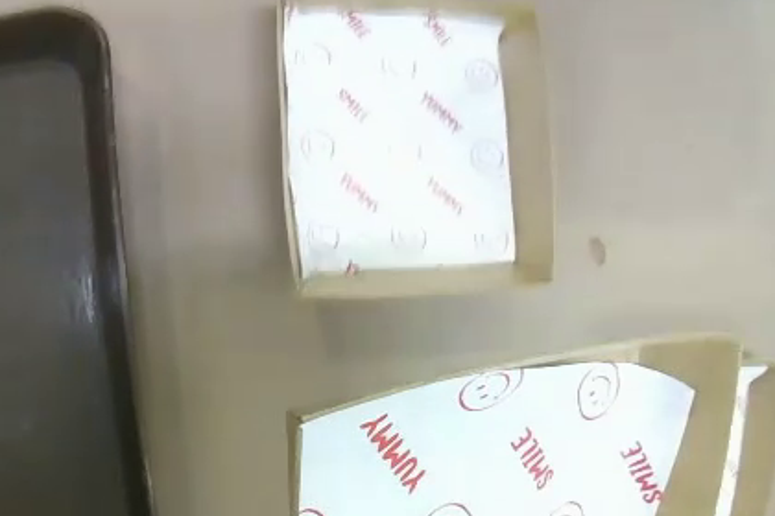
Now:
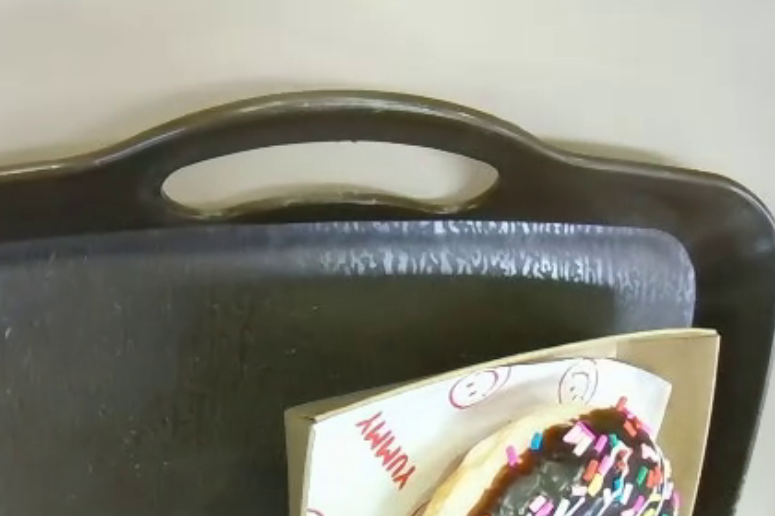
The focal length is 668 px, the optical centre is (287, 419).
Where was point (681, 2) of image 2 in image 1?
out of view
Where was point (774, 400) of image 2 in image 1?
[206, 163]
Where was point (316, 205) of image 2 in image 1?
out of view
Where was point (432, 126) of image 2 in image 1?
out of view
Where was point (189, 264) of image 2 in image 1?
out of view
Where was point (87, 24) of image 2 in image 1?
out of view
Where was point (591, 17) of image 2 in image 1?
out of view
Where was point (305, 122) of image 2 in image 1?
out of view
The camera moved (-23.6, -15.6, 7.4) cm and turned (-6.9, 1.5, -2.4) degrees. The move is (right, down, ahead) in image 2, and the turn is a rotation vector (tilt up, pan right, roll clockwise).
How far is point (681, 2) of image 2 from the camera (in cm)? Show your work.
Match in image 1: out of view, so can't triangulate
Depth by eye: about 15.7 cm
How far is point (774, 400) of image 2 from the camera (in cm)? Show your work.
Match in image 1: (206, 163)
Lens distortion: too large to triangulate
Depth by eye: about 21.7 cm
